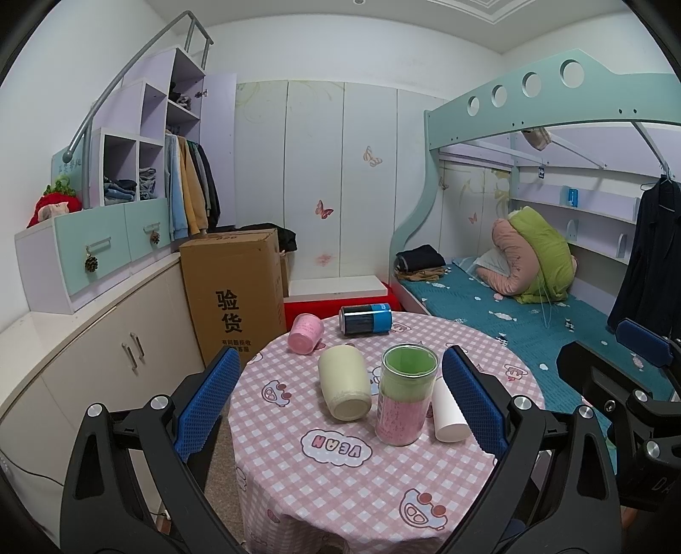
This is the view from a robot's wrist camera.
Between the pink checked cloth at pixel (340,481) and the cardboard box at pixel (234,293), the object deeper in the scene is the cardboard box.
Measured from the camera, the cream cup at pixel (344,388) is 13.2 inches away.
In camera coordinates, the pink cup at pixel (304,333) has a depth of 19.9 inches.
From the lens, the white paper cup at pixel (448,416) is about 11.2 inches away.
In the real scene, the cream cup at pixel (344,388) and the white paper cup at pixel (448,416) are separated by 5.8 inches, point to point.
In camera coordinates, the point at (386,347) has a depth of 21.3 inches.
